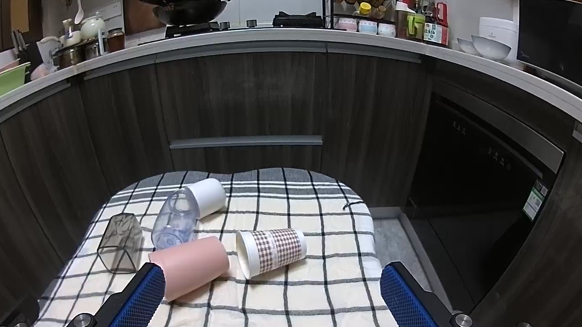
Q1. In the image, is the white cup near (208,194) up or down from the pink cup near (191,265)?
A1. Up

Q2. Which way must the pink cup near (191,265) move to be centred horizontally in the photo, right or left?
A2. Right

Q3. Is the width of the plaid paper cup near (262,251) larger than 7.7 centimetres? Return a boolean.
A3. False

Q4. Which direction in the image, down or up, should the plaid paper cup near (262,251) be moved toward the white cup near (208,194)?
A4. Up

